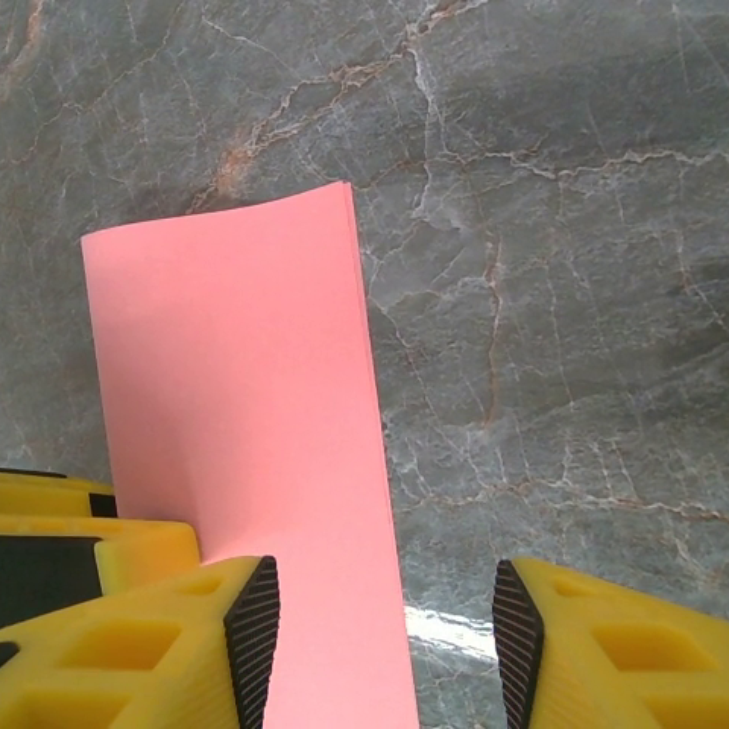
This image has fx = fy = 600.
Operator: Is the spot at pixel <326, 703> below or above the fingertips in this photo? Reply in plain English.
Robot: In the photo, the spot at pixel <326, 703> is below the fingertips.
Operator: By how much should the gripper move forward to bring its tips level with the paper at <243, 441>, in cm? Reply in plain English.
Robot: Around 7.3 centimeters to go.
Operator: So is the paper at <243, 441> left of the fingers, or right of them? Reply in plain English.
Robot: Going by the photo, left.
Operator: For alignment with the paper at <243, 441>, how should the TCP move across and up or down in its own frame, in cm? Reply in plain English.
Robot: Move the gripper 4.0 centimeters to the left and 2.2 centimeters down.
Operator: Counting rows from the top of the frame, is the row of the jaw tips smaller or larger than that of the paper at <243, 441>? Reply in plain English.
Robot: The row number is larger for the jaw tips.
